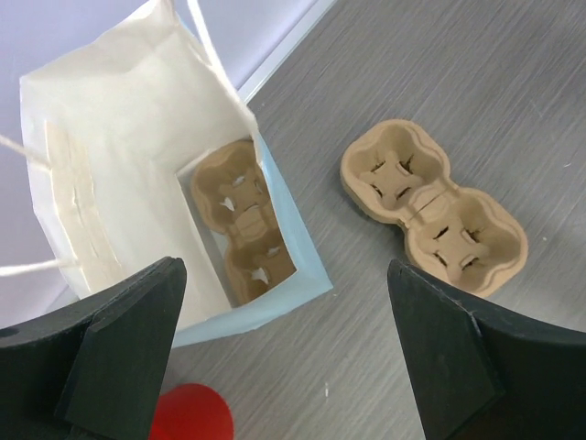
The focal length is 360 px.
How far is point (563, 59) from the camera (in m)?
0.46
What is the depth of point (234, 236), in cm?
43.8
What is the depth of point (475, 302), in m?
0.10
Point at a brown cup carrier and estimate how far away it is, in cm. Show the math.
Position in the image: (462, 237)
Edges: (359, 139), (505, 281)
Size in pixels = √((505 - 359)² + (281 - 139)²) = 204 px
Physical size ≈ 21.2 cm
Depth = focal length · physical size / size in pixels = 360 · 21.2 / 204 = 37.4 cm
